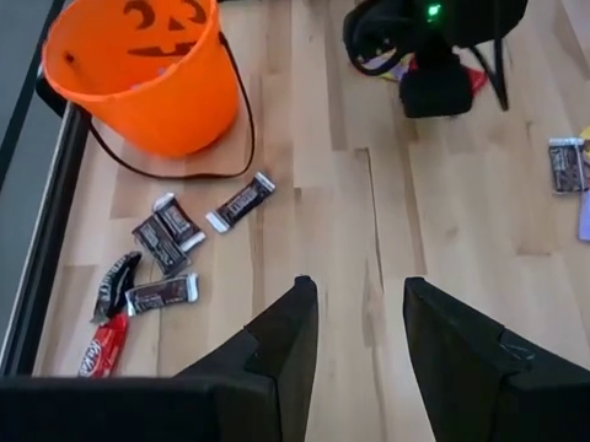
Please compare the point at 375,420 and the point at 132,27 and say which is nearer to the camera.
The point at 375,420.
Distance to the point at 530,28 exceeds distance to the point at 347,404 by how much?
0.126 m.
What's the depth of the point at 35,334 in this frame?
0.434 m.
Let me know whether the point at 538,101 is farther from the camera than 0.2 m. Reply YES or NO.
YES.
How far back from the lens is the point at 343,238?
0.415 m.
